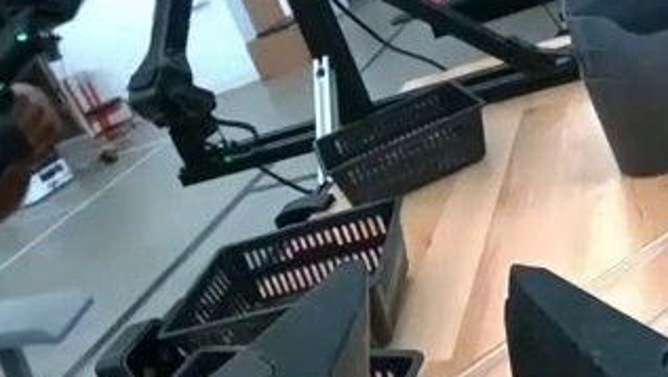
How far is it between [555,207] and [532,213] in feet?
0.059

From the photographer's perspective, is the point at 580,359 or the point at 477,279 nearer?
the point at 580,359

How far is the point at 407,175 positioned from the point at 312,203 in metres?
0.111

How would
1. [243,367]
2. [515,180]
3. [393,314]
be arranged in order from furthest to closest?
[515,180] → [393,314] → [243,367]

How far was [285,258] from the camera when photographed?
1.735 feet

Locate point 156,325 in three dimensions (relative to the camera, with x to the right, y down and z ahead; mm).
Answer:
(-119, 93, 475)

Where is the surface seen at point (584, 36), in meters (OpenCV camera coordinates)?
(0.171, -0.103, 0.448)

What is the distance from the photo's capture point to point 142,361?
46.0 cm

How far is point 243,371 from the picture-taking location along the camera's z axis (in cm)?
7.0

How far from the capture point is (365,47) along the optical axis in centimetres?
85.3

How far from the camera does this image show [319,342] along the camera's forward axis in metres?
0.076

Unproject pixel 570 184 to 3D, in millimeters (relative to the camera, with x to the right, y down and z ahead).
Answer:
(187, -3, 526)

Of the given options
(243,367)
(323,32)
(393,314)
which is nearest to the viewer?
(243,367)

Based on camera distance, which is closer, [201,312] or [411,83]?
[201,312]

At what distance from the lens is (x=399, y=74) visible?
885mm

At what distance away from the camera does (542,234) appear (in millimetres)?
477

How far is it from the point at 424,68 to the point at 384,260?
1.609ft

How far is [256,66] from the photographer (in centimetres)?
468.0

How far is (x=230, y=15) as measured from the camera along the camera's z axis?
476.7cm

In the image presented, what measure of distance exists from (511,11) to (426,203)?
488 mm

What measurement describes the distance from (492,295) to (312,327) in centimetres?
37.4

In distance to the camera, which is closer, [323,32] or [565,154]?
[565,154]
